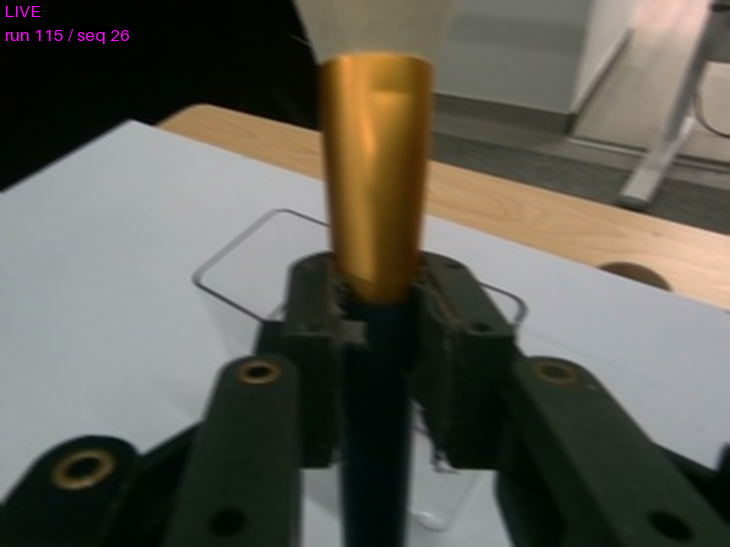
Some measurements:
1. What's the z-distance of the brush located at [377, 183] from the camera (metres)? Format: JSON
{"estimate_m": 0.08}
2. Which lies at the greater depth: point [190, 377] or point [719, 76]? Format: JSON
{"estimate": "point [719, 76]"}
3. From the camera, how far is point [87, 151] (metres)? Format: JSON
{"estimate_m": 0.52}
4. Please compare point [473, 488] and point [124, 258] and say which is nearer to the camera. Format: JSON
{"estimate": "point [473, 488]"}
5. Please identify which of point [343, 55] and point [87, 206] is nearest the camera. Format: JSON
{"estimate": "point [343, 55]"}
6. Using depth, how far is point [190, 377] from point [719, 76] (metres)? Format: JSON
{"estimate_m": 2.21}
